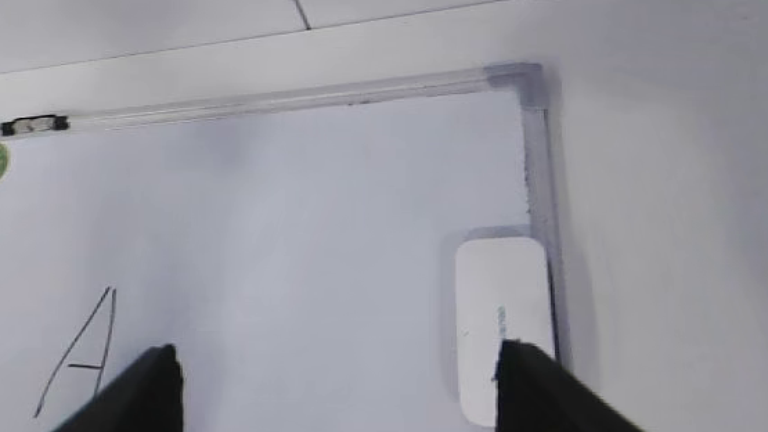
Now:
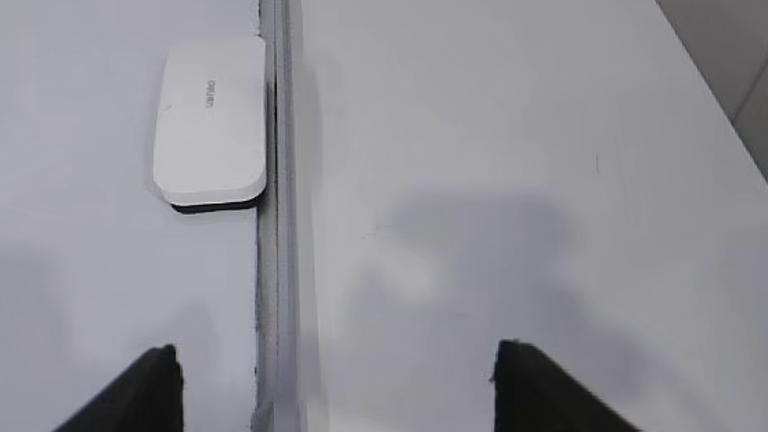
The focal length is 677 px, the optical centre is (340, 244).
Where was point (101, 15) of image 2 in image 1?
[382, 186]
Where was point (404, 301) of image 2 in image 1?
out of view
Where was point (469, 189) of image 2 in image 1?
[748, 410]
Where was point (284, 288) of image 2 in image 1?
out of view
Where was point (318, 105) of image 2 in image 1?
[592, 298]
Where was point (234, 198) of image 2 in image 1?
hidden
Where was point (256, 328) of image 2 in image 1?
out of view
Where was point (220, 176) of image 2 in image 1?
hidden
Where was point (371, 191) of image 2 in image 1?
[649, 406]
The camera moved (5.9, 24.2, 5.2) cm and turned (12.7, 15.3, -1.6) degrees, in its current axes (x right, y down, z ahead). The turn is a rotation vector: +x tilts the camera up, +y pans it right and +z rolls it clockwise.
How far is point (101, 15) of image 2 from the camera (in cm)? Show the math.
In image 1: (382, 186)
Lens distortion: small
Without the rotation = (382, 186) rotated by (-12.7, -15.3, 1.6) degrees = (198, 337)
Shift in y = 337 - 15 = 322 px
Pixels from centre = 337 - 244 = 93 px
Depth = (focal length * move down - pixels from centre * move ahead) / shift = (677 * 24.2 - 93 * 5.2) / 322 = (16383.4 - 483.6) / 322 = 15899.8 / 322 = 49.4 cm
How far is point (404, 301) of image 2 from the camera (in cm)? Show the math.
In image 1: out of view, so can't triangulate
Estimated depth: about 35.3 cm
